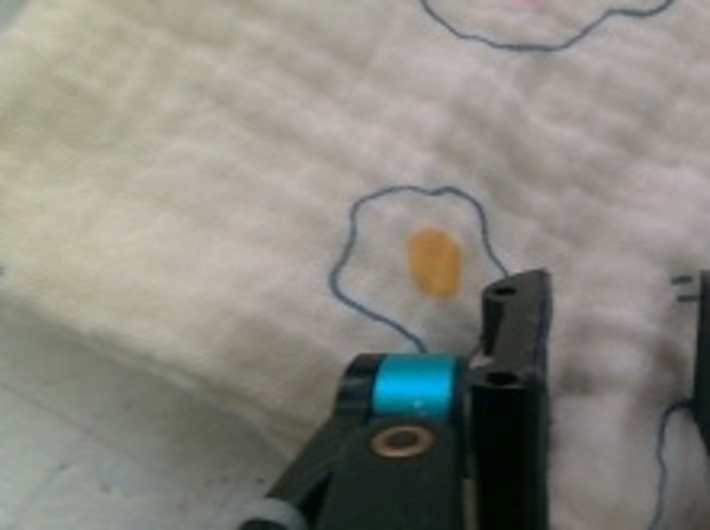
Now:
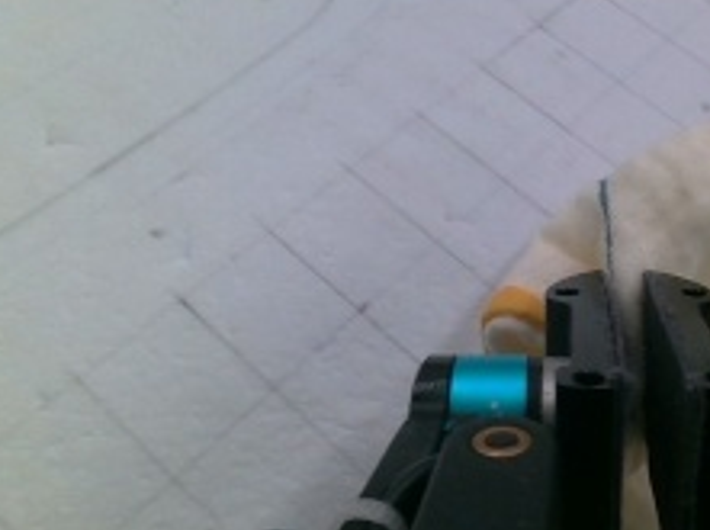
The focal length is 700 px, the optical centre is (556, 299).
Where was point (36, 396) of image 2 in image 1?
out of view
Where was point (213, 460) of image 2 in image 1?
out of view
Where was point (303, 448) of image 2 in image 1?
[7, 416]
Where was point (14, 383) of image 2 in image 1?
out of view
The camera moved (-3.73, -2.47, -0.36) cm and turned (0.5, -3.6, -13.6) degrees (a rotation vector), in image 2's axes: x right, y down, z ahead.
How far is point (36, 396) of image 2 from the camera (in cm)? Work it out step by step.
In image 1: out of view, so can't triangulate
Depth by eye ≈ 11.1 cm
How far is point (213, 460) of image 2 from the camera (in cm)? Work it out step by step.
In image 1: out of view, so can't triangulate
Depth by eye ≈ 11.0 cm
